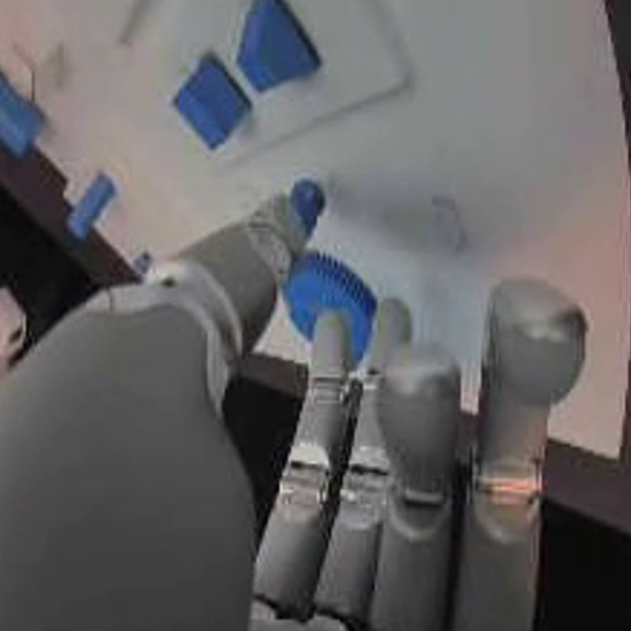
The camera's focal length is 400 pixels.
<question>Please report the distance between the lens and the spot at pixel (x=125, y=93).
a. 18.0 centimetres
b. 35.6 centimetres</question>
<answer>a</answer>
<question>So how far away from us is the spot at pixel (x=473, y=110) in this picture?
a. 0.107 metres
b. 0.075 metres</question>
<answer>a</answer>
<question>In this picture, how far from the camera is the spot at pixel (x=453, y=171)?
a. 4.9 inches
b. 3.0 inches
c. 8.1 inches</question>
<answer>a</answer>
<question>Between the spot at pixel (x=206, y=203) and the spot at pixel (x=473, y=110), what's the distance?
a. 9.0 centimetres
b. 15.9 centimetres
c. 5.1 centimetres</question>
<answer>b</answer>
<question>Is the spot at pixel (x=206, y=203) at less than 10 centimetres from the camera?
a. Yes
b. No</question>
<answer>b</answer>
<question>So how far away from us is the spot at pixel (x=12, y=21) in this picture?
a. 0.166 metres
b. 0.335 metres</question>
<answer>a</answer>
